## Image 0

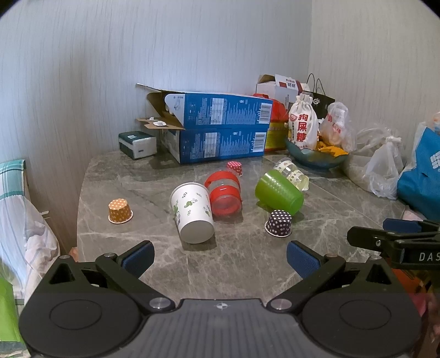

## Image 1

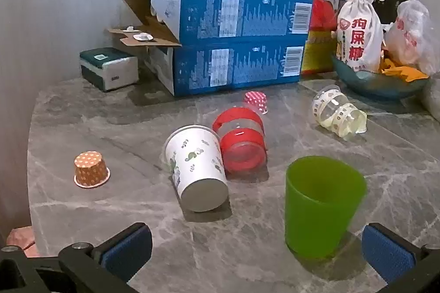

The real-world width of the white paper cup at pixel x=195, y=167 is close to 56 mm.
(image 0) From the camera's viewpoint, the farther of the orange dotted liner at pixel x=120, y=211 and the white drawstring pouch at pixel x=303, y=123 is the white drawstring pouch.
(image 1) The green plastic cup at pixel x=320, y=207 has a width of 63 mm.
